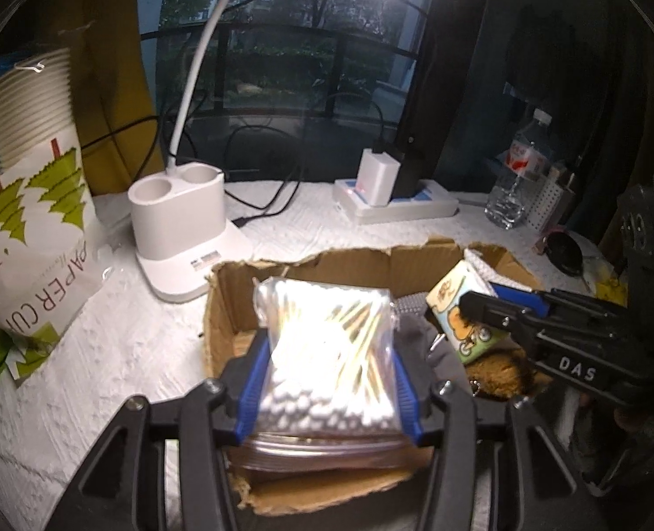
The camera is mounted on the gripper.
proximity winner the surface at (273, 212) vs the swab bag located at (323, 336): the swab bag located at (323, 336)
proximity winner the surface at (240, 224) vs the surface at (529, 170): the surface at (240, 224)
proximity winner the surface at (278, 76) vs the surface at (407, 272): the surface at (407, 272)
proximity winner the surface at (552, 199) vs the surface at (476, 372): the surface at (476, 372)
